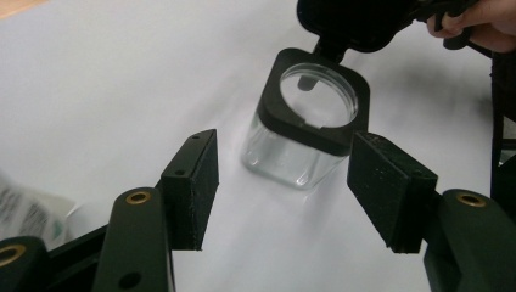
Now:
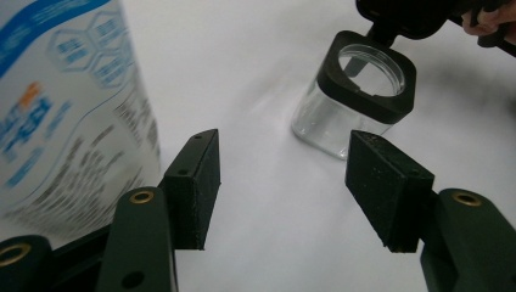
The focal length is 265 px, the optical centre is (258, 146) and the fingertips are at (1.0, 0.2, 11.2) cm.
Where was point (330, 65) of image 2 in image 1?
[269, 95]
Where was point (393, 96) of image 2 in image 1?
[344, 125]
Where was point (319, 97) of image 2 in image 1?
[263, 131]
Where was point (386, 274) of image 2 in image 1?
out of view
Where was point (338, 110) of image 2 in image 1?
[287, 142]
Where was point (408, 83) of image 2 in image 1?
[361, 105]
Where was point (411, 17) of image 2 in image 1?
[360, 29]
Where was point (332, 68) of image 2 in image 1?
[272, 100]
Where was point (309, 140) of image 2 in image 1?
[262, 170]
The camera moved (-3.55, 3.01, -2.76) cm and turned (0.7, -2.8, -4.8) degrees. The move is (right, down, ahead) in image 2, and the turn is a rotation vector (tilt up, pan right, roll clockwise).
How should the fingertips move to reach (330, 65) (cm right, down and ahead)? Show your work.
Match in image 1: (269, 95)
Lens distortion: small
Without the rotation = (269, 95) rotated by (-0.7, 2.8, 4.8) degrees = (286, 100)
Disparity in x = 286 - 330 = -44 px
Pixels from centre = 286 - 258 = 28 px
Depth = (focal length · move right - pixels from centre · move ahead) / disparity = (265 · (-3.55) - 28 · (-2.76)) / (-44) = (-940.75 - (-77.28)) / (-44) = -863.47 / (-44) = 19.6 cm
Right of the camera = (x - centre x) · depth / focal length = (330 - 258) · 19.6 / 265 = 5.3 cm
Down from the camera = (y - centre y) · depth / focal length = (65 - 146) · 19.6 / 265 = -6.0 cm
From the fingertips = (right, down, depth) - fingertips = (5.3, -6.0, 19.6) - (1.0, 0.2, 11.2) = (4.3, -6.2, 8.4) cm
Would the fingertips close on that exact spot? no
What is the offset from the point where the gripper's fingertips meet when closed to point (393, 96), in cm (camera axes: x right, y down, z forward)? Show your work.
Match in image 1: (344, 125)
Lens distortion: small
Without the rotation = (344, 125) rotated by (-0.7, 2.8, 4.8) degrees = (360, 136)
Disparity in y = 136 - 96 = 40 px
Pixels from centre = 136 - 146 = -10 px
Depth = (focal length · move down - pixels from centre · move ahead) / disparity = (265 · 3.01 - (-10) · (-2.76)) / 40 = (797.65 - 27.6) / 40 = 770.05 / 40 = 19.3 cm
Right of the camera = (x - centre x) · depth / focal length = (393 - 258) · 19.3 / 265 = 9.8 cm
Down from the camera = (y - centre y) · depth / focal length = (96 - 146) · 19.3 / 265 = -3.6 cm
From the fingertips = (right, down, depth) - fingertips = (9.8, -3.6, 19.3) - (1.0, 0.2, 11.2) = (8.8, -3.8, 8.1) cm
Would the fingertips close on that exact spot? no
